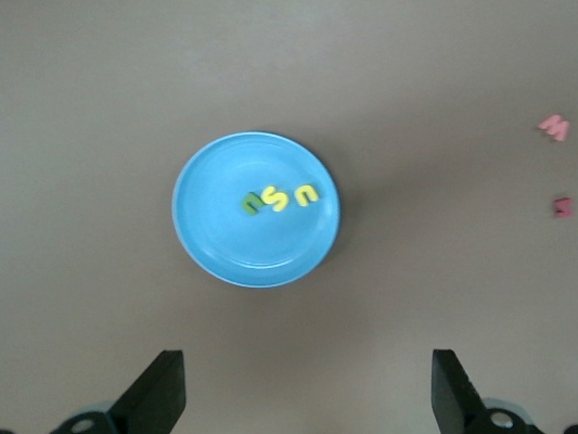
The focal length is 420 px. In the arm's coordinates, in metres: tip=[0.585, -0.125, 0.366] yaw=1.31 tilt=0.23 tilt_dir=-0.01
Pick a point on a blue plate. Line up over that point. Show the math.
Blue plate: pixel (226, 217)
Going straight down, the gripper lands at: (310, 162)
Gap right in the picture ≈ -0.106 m
Gap up in the picture ≈ -0.068 m
Picture right, in the arm's axes = (cos(yaw), sin(yaw)) = (cos(1.31), sin(1.31)) = (0.258, 0.966)
Picture up, in the arm's axes = (-sin(yaw), cos(yaw)) = (-0.966, 0.258)
Move = gap right × picture right + gap up × picture up = -0.106 × (0.258, 0.966) + (-0.068) × (-0.966, 0.258) = (0.038, -0.120) m
Target = tip + move = (0.585, -0.125) + (0.038, -0.120) = (0.623, -0.245) m
Distance to move = √(0.038² + (-0.120)²) = 0.126 m
Lined up to begin with (within 0.02 m)? 0.126 ≥ 0.02, so no
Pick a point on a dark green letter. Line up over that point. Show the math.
Dark green letter: pixel (252, 203)
Going straight down, the gripper lands at: (310, 162)
Gap right in the picture ≈ -0.073 m
Gap up in the picture ≈ -0.051 m
Picture right, in the arm's axes = (cos(yaw), sin(yaw)) = (cos(1.31), sin(1.31)) = (0.258, 0.966)
Picture up, in the arm's axes = (-sin(yaw), cos(yaw)) = (-0.966, 0.258)
Move = gap right × picture right + gap up × picture up = -0.073 × (0.258, 0.966) + (-0.051) × (-0.966, 0.258) = (0.030, -0.084) m
Target = tip + move = (0.585, -0.125) + (0.030, -0.084) = (0.615, -0.209) m
Distance to move = √(0.030² + (-0.084)²) = 0.089 m
Lined up to begin with (within 0.02 m)? 0.089 ≥ 0.02, so no
